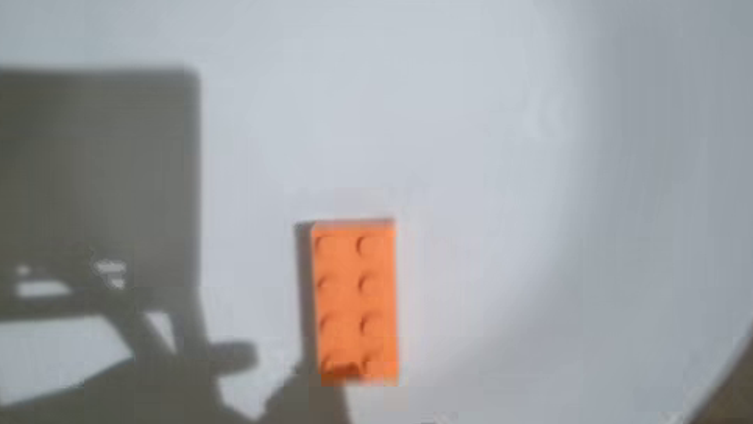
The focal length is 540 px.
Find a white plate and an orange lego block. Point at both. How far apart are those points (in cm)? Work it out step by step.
White plate: pixel (541, 72), depth: about 12.1 cm
Orange lego block: pixel (354, 301), depth: about 11.7 cm
Difference in the image plane: about 6.6 cm
Depth difference = 12.1 - 11.7 = 0.4 cm
Straight-line distance = sqrt(difference in the image plane^2 + depth difference^2) = sqrt(6.6^2 + 0.4^2) = 6.6 cm
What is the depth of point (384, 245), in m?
0.115
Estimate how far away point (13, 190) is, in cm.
12.7
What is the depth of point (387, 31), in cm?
12.4
